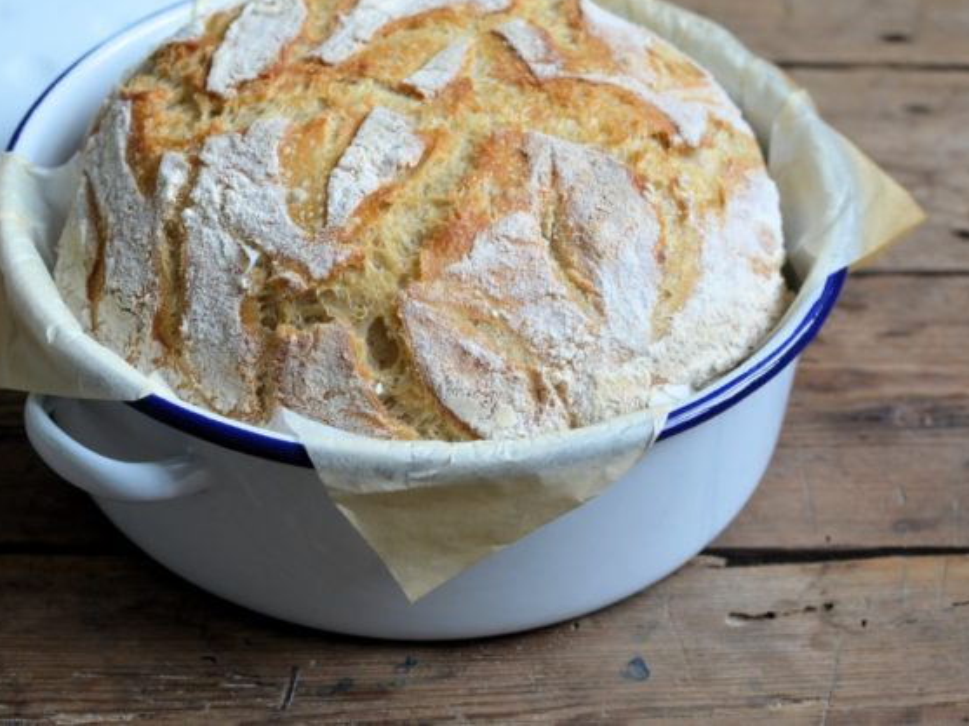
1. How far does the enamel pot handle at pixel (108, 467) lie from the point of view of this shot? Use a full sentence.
Relative to the camera, the enamel pot handle at pixel (108, 467) sits at a depth of 26.0 inches.
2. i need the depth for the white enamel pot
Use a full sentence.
The depth of the white enamel pot is 26.0 inches.
